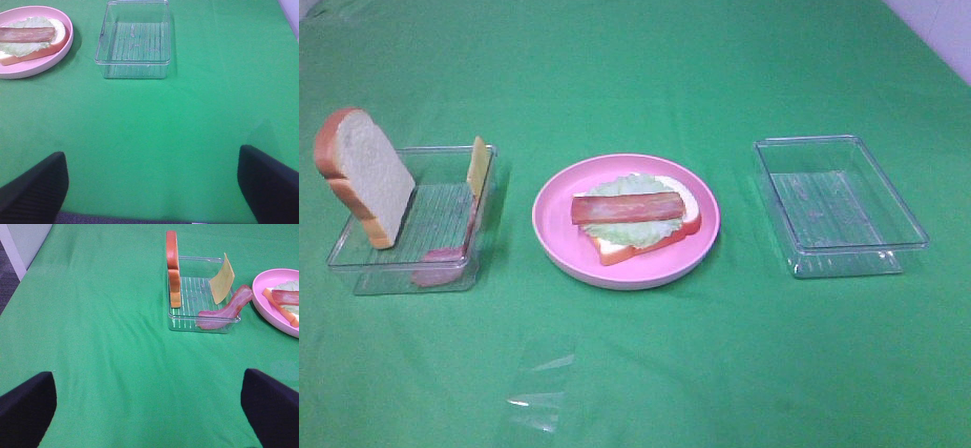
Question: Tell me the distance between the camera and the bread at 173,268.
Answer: About 42.6 cm from the camera.

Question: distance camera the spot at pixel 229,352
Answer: About 43.6 cm from the camera.

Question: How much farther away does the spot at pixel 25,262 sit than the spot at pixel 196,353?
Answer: Depth difference is 12.0 cm.

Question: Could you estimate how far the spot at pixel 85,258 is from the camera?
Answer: Depth: 60.2 cm.

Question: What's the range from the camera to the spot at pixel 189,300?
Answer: Roughly 52.2 cm from the viewpoint.

